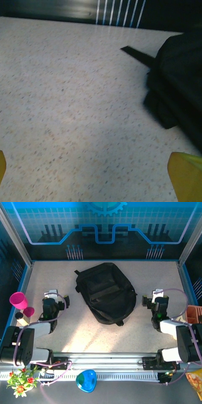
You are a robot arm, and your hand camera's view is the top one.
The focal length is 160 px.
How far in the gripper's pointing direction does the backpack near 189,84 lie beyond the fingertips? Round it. about 12cm
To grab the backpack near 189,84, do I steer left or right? right
